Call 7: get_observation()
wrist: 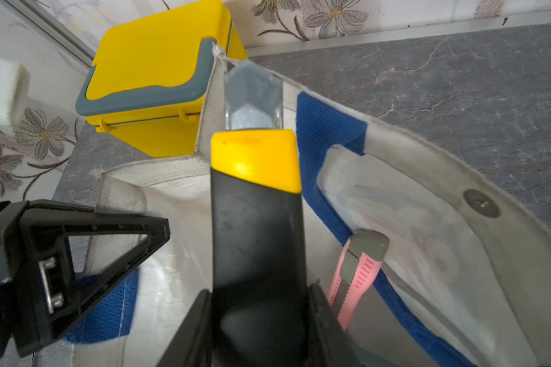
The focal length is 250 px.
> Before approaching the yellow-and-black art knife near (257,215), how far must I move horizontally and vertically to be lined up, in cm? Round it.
Right: 0 centimeters / up: 4 centimeters.
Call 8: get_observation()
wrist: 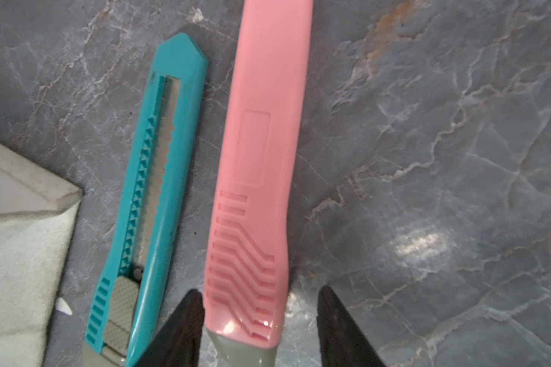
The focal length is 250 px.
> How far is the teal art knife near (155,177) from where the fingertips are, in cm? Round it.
7 centimeters.
